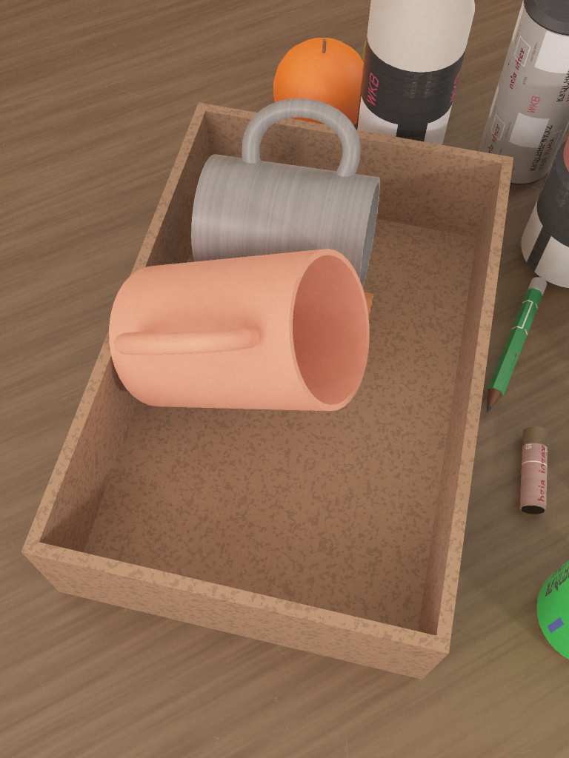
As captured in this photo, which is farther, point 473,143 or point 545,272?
point 473,143

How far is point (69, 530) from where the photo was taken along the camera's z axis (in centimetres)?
42.2

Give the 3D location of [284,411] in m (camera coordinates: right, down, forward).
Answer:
(0.000, 0.020, 0.496)

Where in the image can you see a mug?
(286, 197)

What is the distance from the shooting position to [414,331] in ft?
1.719

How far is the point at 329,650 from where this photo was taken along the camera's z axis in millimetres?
415

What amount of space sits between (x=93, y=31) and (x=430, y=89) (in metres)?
0.316

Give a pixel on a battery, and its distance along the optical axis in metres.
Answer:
(534,470), 0.467 metres

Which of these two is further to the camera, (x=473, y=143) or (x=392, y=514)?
(x=473, y=143)

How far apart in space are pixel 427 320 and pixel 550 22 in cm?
18.8

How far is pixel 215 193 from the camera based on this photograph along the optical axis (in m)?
0.441

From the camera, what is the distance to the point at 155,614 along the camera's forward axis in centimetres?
43.8

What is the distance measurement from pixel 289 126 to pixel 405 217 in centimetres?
10.5

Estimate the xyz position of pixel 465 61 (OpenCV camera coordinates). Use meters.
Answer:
(0.144, -0.253, 0.648)

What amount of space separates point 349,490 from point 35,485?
7.19 inches

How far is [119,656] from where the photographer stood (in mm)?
430

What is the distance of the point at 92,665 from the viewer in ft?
1.403

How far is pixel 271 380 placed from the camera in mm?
384

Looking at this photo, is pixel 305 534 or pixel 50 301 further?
pixel 50 301
